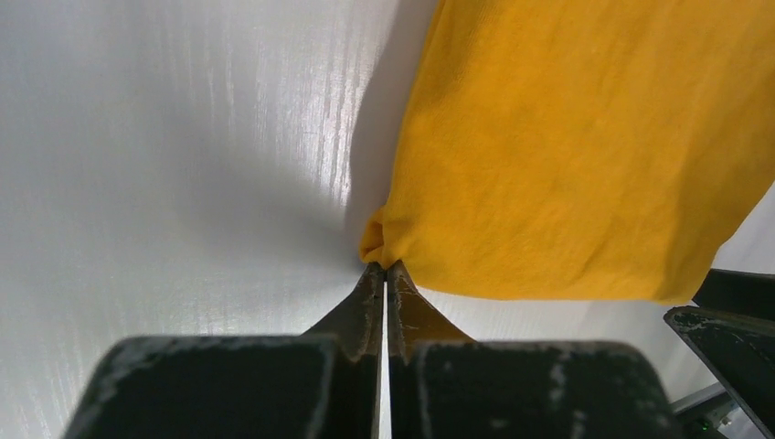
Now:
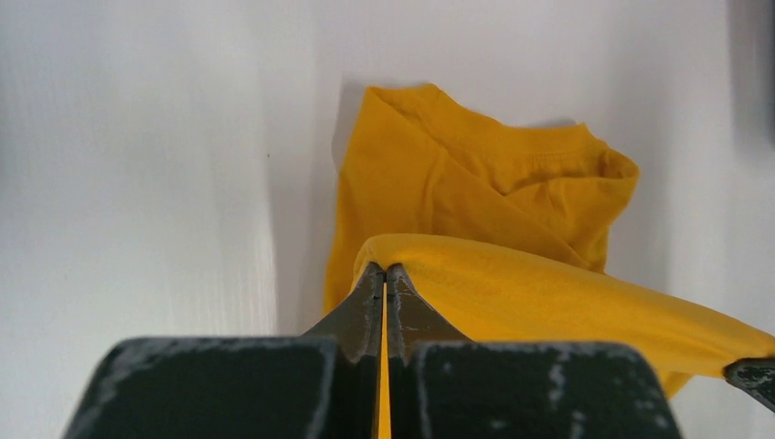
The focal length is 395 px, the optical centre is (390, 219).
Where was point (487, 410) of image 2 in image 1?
on the gripper
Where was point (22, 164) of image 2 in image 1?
out of view
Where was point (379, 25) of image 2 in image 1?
out of view
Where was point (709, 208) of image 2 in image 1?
out of view
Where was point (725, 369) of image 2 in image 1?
moved
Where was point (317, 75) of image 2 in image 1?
out of view
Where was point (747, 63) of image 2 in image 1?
out of view
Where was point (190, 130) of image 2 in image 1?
out of view
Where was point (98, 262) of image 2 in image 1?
out of view
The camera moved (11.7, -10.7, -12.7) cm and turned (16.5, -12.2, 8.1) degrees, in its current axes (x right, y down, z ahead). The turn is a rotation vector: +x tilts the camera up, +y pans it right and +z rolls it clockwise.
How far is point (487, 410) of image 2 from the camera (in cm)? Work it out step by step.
In image 1: it moves with the camera, so can't triangulate
Estimated depth: about 3.1 cm
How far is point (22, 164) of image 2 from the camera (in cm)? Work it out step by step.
In image 1: out of view, so can't triangulate
Estimated depth: about 21.2 cm
